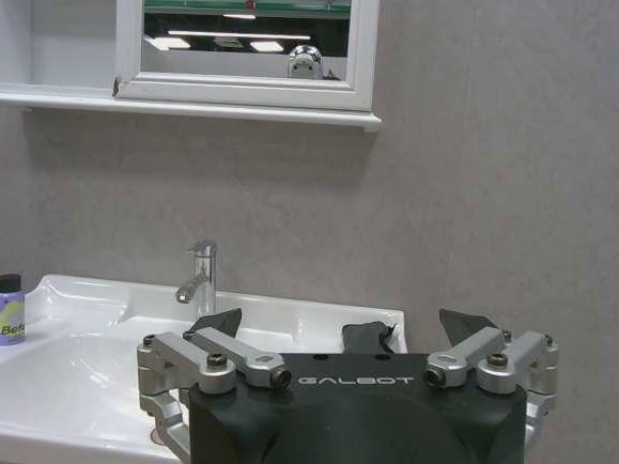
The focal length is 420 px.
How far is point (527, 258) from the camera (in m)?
0.829
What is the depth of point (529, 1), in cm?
77.5
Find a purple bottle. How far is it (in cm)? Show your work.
Location: (9, 309)
Opposite edges: (7, 274), (9, 344)
Apparent size = sqrt((9 - 7)^2 + (344 - 274)^2) = 70 px
True size ≈ 12.4 cm
Distance = focal length * true size / apparent size = 420 * 12.4 / 70 = 74.4 cm
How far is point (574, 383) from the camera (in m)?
0.843
